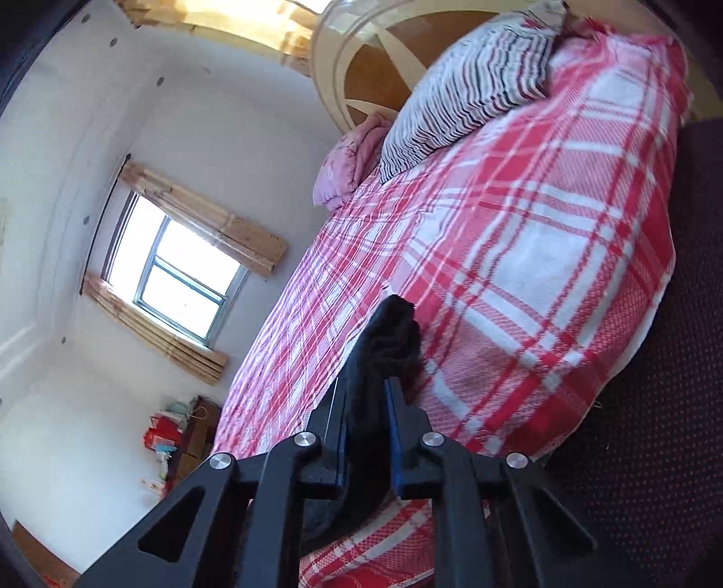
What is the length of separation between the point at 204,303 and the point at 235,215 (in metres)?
0.93

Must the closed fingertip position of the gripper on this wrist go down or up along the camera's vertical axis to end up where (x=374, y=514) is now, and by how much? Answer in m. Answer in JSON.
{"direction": "down", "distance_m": 0.073}

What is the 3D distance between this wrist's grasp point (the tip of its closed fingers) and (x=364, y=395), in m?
0.01

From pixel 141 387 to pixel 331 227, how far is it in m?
2.97

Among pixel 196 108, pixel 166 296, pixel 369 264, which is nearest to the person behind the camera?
pixel 369 264

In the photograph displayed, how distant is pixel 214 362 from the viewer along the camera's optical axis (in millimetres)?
2380

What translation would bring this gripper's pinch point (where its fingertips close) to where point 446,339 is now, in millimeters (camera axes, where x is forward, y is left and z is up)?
(20, -44, 21)

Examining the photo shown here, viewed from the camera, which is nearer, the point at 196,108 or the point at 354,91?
the point at 354,91

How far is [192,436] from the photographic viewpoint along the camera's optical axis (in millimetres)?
2010

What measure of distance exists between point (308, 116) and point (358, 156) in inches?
42.11

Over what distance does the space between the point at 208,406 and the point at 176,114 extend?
293.8 centimetres

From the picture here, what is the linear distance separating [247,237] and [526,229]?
2303 mm

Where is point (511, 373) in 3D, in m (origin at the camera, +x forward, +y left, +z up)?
(0.104, -0.062, -0.026)

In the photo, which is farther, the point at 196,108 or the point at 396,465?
the point at 196,108

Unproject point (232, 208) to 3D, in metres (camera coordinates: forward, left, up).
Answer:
(2.073, 1.122, 0.879)

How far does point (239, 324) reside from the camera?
2413 mm

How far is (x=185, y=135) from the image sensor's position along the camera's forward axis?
68.45 inches

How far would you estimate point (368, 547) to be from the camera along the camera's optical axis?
117 mm

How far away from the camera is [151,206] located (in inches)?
74.79

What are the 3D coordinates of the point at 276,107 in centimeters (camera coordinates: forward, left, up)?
(170.4, 70.1, 163.4)

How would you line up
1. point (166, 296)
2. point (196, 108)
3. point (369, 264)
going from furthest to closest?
point (166, 296)
point (196, 108)
point (369, 264)

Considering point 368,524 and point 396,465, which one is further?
point 368,524

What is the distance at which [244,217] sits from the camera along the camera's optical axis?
2.12 m

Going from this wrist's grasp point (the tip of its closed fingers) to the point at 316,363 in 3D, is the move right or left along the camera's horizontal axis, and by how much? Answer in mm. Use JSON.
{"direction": "left", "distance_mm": 77}

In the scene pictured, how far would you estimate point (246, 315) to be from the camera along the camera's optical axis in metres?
2.40

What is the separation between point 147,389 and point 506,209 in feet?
11.52

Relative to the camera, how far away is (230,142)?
1.88 meters
